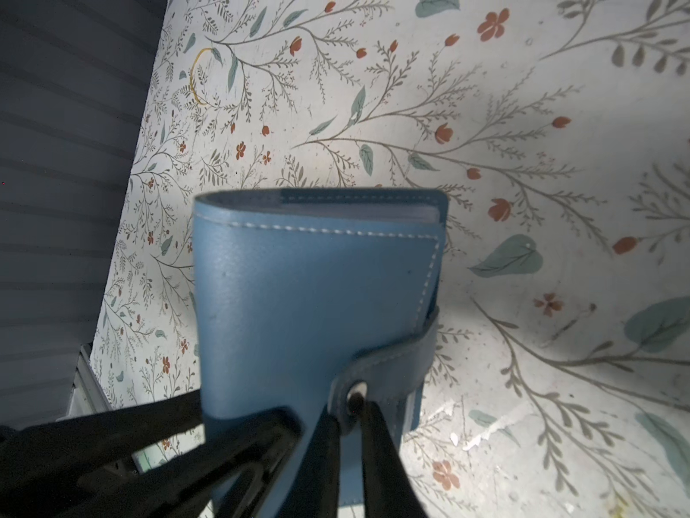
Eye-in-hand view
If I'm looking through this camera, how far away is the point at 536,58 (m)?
around 0.147 meters
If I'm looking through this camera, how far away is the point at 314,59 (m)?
around 0.245 meters
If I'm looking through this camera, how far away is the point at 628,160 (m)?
around 0.123 meters
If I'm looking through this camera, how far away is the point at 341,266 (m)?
around 0.078 meters
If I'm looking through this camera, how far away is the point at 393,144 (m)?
around 0.194 meters
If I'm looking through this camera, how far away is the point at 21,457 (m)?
around 0.085 meters
